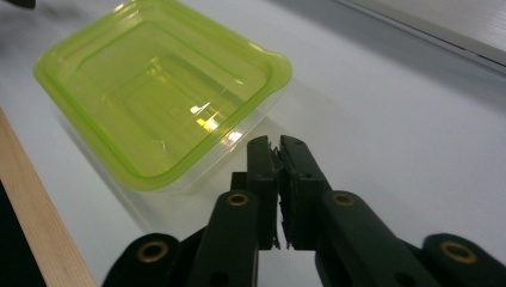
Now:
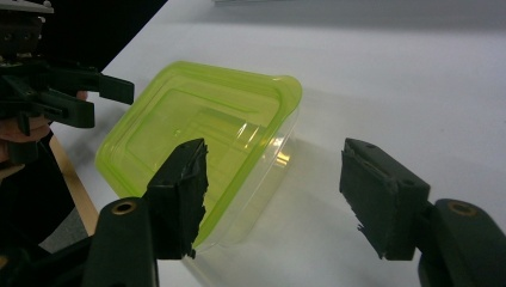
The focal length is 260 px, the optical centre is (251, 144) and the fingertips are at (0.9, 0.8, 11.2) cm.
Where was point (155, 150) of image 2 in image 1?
[118, 79]
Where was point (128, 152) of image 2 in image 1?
[80, 71]
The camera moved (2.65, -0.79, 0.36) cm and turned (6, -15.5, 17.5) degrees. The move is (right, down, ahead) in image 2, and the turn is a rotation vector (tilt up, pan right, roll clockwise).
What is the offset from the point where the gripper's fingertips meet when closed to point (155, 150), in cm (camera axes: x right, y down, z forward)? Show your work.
Same point in image 1: (118, 79)
Lens distortion: small
Corrected for the turn = (118, 79) rotated by (-6, 15.5, -17.5) degrees = (190, 140)
Parallax in x = 190 - 155 = 35 px
Pixels from centre = 190 - 251 = -61 px
Depth = (focal length * move right - pixels from centre * move ahead) / parallax = (260 * 2.65 - (-61) * 0.36) / 35 = (689 - (-21.96)) / 35 = 710.96 / 35 = 20.3 cm
Right of the camera = (x - centre x) * depth / focal length = (155 - 251) * 20.3 / 260 = -7.5 cm
Down from the camera = (y - centre y) * depth / focal length = (150 - 144) * 20.3 / 260 = 0.5 cm
From the fingertips = (right, down, depth) - fingertips = (-7.5, 0.5, 20.3) - (0.9, 0.8, 11.2) = (-8.4, -0.3, 9.1) cm
Between the fingers? no
